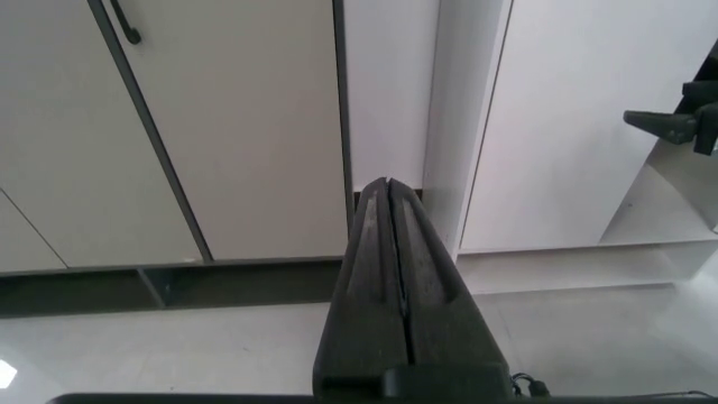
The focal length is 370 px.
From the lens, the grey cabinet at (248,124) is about thirty-eight centimetres away.
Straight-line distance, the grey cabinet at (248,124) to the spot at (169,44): ten centimetres.
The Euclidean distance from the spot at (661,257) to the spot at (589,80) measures forty-one centimetres.
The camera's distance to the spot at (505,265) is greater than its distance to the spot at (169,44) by twenty-five centimetres.
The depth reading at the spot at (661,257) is fifty-nine centimetres.
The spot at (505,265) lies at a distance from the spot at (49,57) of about sixty-one centimetres.
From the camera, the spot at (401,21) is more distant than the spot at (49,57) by eighteen centimetres.
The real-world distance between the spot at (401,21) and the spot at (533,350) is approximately fifty centimetres.
